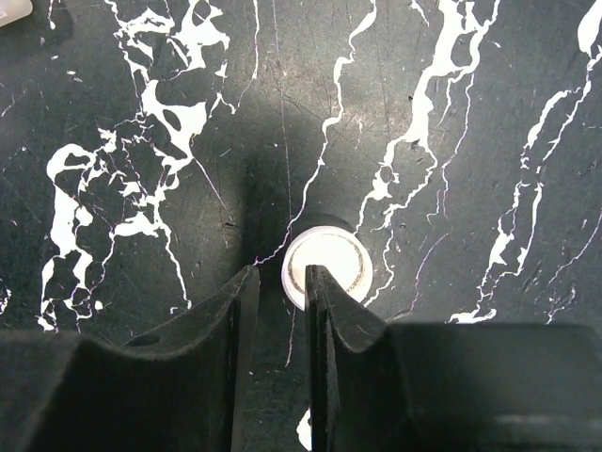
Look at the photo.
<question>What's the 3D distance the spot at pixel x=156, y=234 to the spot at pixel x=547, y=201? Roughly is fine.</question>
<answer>about 18cm</answer>
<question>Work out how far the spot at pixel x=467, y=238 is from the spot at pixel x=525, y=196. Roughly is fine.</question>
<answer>about 3cm</answer>
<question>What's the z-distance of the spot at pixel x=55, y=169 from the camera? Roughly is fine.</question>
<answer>about 16cm</answer>
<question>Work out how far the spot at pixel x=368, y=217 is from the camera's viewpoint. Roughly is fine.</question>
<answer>about 17cm</answer>
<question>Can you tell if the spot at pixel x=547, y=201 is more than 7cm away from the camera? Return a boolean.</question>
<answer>true</answer>
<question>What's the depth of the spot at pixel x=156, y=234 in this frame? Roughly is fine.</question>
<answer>about 17cm</answer>
